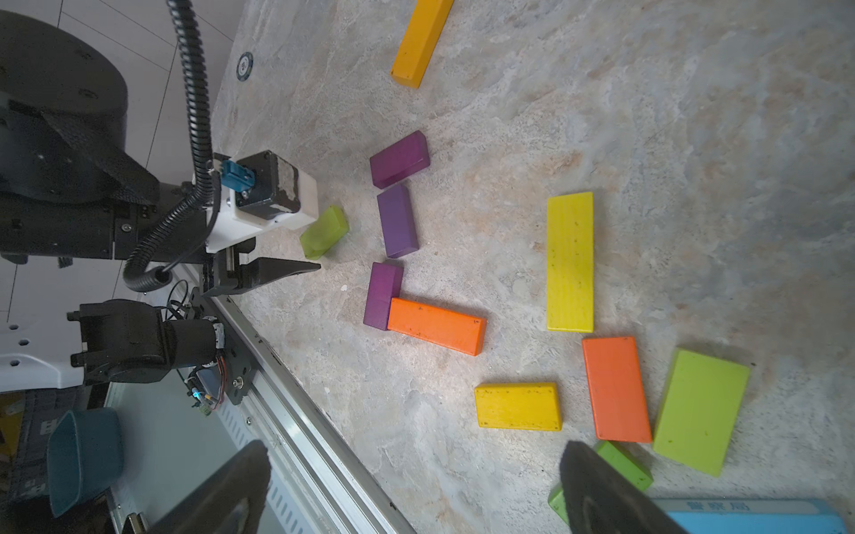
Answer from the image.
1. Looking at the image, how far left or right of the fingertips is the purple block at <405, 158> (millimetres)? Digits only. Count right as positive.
-12
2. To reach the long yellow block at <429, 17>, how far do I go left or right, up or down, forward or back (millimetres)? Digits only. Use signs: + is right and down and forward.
[+11, -171, +293]
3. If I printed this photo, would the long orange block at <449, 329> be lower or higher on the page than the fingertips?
higher
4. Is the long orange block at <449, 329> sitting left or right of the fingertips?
right
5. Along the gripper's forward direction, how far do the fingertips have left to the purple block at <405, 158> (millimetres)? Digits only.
248
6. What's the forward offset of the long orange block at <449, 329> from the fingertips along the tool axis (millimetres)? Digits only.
151
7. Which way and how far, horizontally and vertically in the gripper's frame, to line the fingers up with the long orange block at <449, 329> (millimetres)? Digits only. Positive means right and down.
[+28, +60]
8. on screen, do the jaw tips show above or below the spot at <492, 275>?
below
